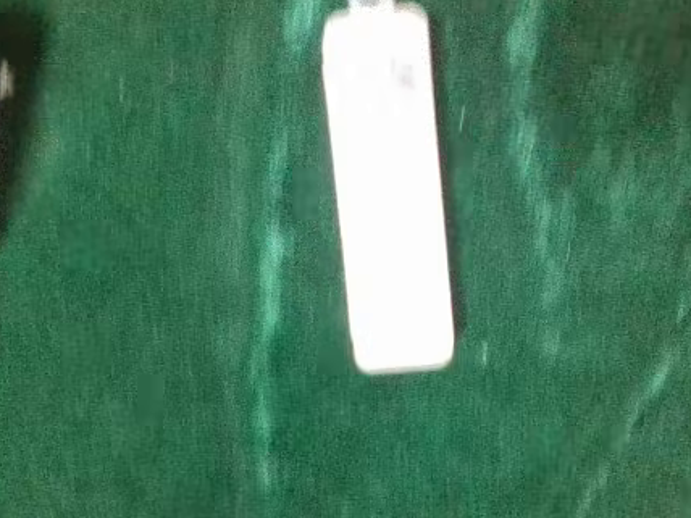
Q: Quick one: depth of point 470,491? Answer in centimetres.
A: 37.3 centimetres.
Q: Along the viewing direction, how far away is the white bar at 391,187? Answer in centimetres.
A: 35.3 centimetres.
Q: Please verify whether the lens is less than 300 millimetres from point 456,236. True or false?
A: False.
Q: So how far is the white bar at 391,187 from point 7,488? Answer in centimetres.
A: 18.8 centimetres.
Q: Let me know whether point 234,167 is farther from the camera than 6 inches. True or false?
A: True.
